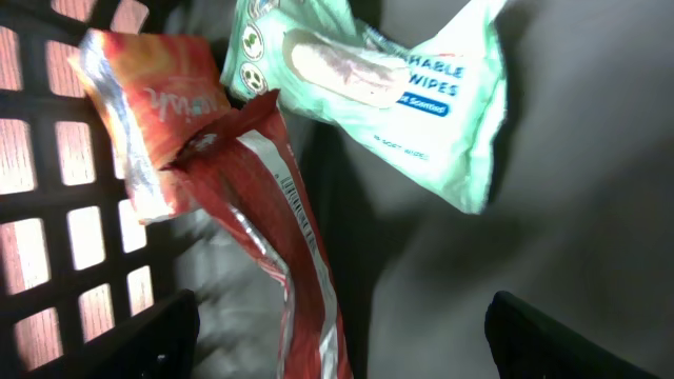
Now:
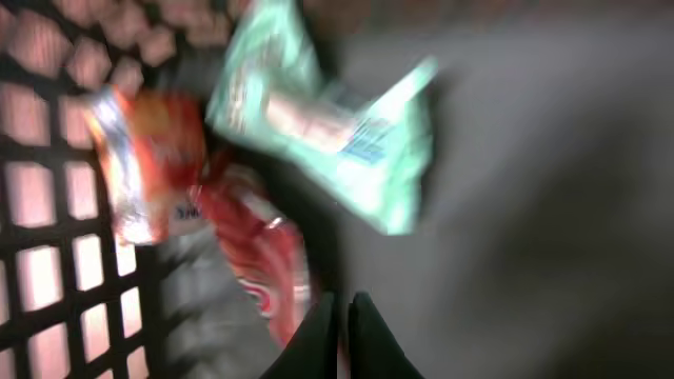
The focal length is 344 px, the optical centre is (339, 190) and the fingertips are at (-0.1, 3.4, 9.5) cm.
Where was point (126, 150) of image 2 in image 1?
[120, 101]
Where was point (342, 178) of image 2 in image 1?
[401, 137]
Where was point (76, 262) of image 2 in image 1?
[71, 237]
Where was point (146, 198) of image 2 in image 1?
[153, 162]
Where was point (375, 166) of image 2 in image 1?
[448, 117]
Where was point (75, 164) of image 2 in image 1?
[66, 120]
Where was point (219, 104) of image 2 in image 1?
[236, 51]
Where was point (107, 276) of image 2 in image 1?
[111, 253]
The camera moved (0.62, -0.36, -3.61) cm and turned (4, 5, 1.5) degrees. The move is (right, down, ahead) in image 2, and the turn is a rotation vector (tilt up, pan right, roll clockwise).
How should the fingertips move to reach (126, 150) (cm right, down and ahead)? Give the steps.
In image 1: (120, 101)
Lens distortion: small
With the camera's turn undone = (120, 101) rotated by (-4, -5, -1.5) degrees = (77, 128)
Parallax in x = 77 − 126 = -49 px
Pixels from centre = 77 − 339 = -262 px
Depth = (focal length × move right − pixels from centre × move ahead) ÷ parallax = (344 × 0.62 − (-262) × (-3.61)) ÷ (-49) = (213.28 − 945.82) ÷ (-49) = -732.54 ÷ (-49) = 14.9 cm
Right of the camera = (x − centre x) × depth ÷ focal length = (126 − 339) × 14.9 ÷ 344 = -9.2 cm
Down from the camera = (y − centre y) × depth ÷ focal length = (150 − 190) × 14.9 ÷ 344 = -1.7 cm
From the fingertips = (right, down, depth) − fingertips = (-9.2, -1.7, 14.9) − (-0.1, 3.4, 9.5) = (-9.1, -5.1, 5.4) cm
Would the fingertips close on that exact spot? no
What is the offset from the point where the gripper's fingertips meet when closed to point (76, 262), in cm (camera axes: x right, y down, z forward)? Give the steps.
In image 1: (71, 237)
Lens distortion: small
With the camera's turn undone = (71, 237) rotated by (-4, -5, -1.5) degrees = (17, 275)
Parallax in x = 17 − 76 = -59 px
Pixels from centre = 17 − 339 = -322 px
Depth = (focal length × move right − pixels from centre × move ahead) ÷ parallax = (344 × 0.62 − (-322) × (-3.61)) ÷ (-59) = (213.28 − 1162.42) ÷ (-59) = -949.14 ÷ (-59) = 16.1 cm
Right of the camera ≈ -12.5 cm
Down from the camera ≈ 3.4 cm
From the fingertips = (right, down, depth) − fingertips = (-12.5, 3.4, 16.1) − (-0.1, 3.4, 9.5) = (-12.4, 0.0, 6.6) cm
Would the fingertips close on that exact spot? no
